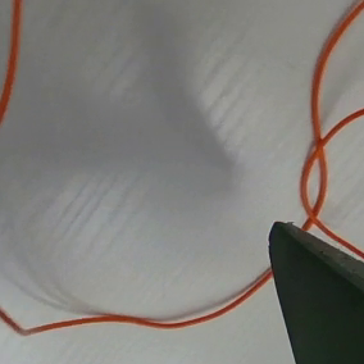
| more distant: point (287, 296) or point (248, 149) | point (248, 149) |
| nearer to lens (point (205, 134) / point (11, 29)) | point (11, 29) |
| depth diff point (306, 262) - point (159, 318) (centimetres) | -6.1 |
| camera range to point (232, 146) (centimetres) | 16.3 |
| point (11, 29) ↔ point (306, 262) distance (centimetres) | 9.6 |
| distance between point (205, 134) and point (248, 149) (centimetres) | 1.6 |
